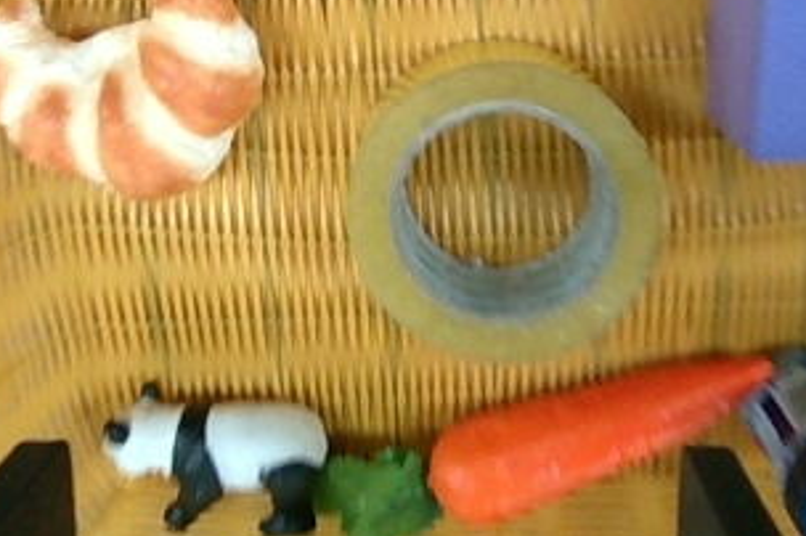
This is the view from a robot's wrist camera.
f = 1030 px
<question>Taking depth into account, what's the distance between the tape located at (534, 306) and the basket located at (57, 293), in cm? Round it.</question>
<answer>I'd say 19 centimeters.</answer>
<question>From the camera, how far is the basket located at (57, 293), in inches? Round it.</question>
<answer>16 inches or so.</answer>
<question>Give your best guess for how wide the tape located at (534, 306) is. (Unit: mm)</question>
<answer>About 113 millimeters across.</answer>
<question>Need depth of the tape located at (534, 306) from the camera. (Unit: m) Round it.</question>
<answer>0.38 meters from the camera.</answer>
